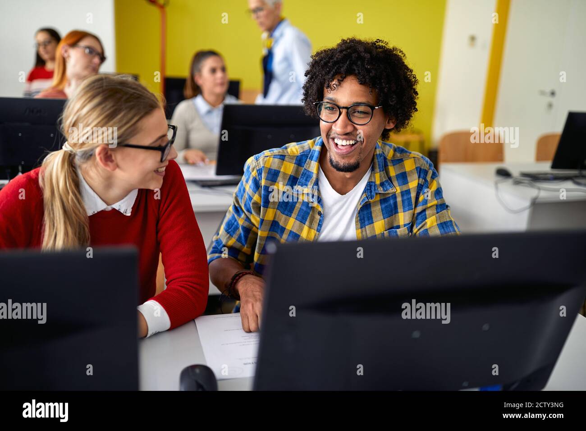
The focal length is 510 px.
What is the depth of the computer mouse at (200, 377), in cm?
90.4
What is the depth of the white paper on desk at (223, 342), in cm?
107.9
